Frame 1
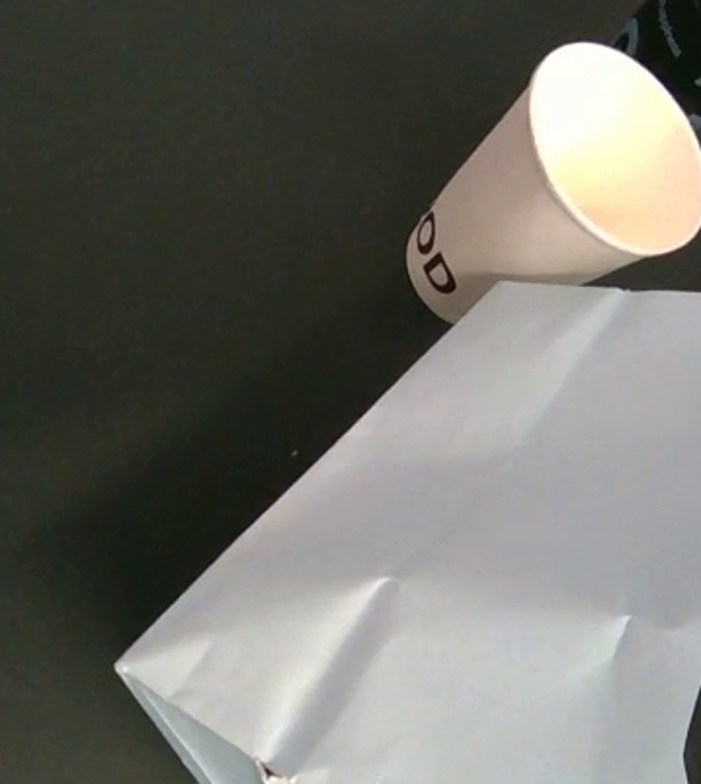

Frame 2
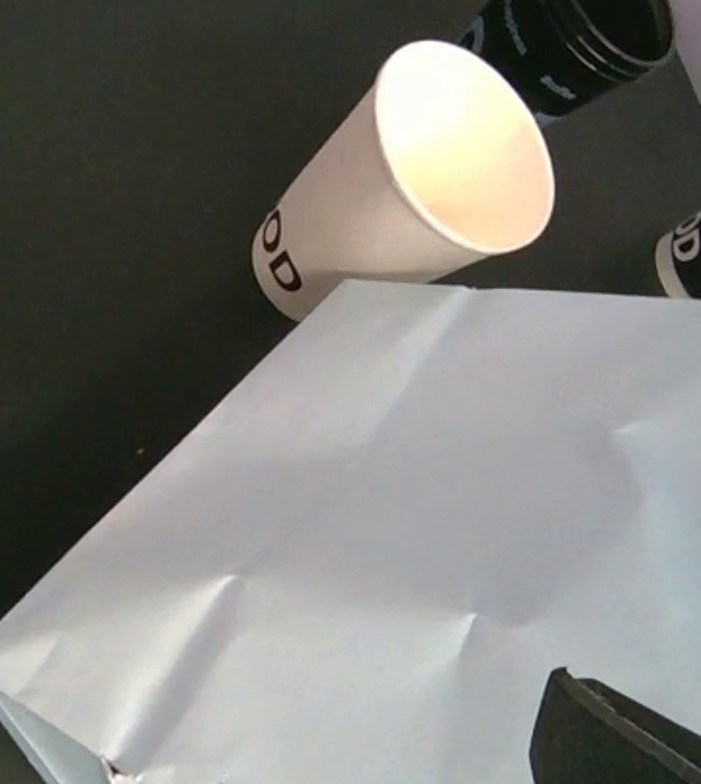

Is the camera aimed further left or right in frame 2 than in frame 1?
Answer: right
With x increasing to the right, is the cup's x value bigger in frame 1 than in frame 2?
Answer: yes
